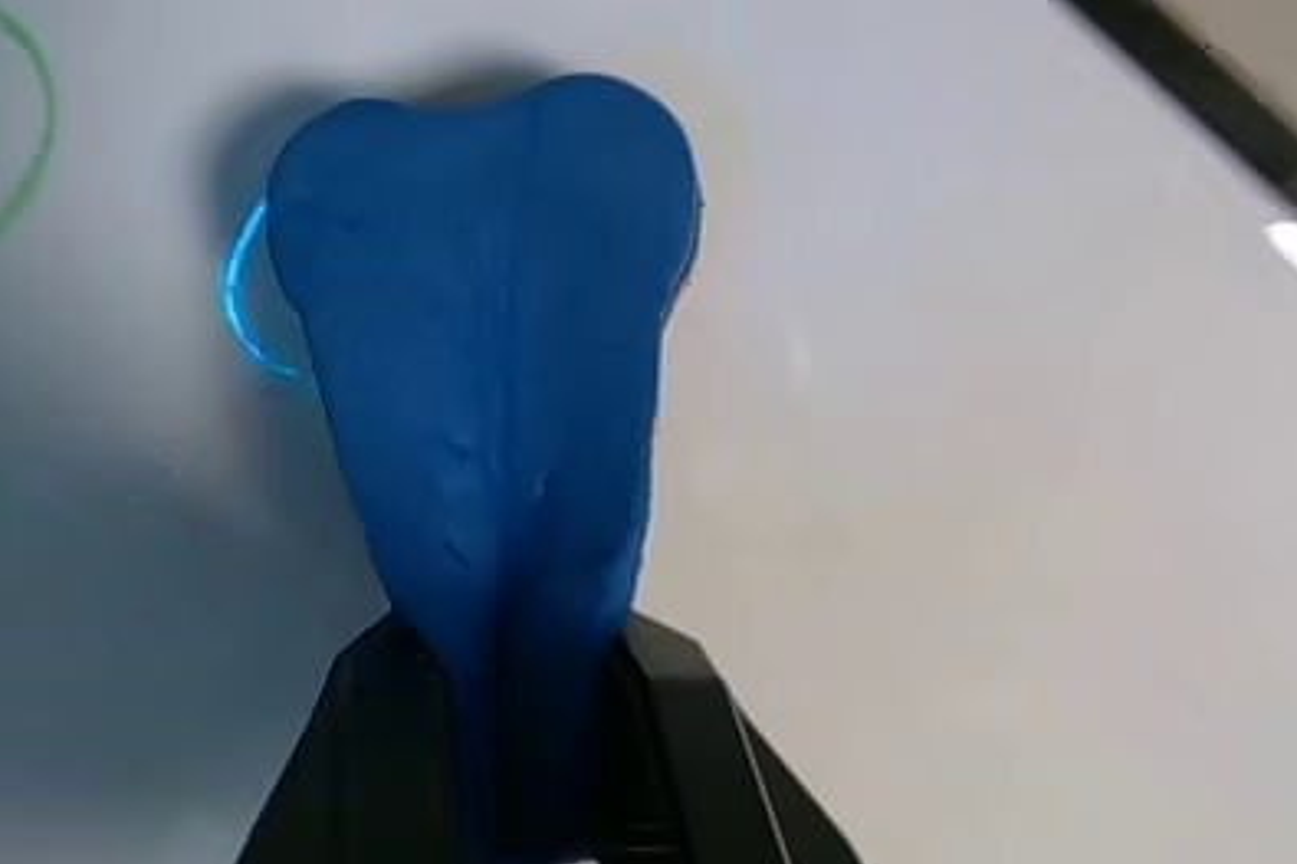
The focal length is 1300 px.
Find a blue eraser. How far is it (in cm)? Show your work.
Location: (481, 264)
Edges: (470, 108), (562, 862)
Span in the image = sqrt((562 - 470)**2 + (862 - 108)**2) = 760 px
Physical span ~ 7.1 cm
Depth = focal length * physical span / span in the image = 1300 * 7.1 / 760 = 12.1 cm
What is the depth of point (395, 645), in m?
0.117
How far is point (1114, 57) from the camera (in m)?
0.144
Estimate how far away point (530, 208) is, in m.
0.113
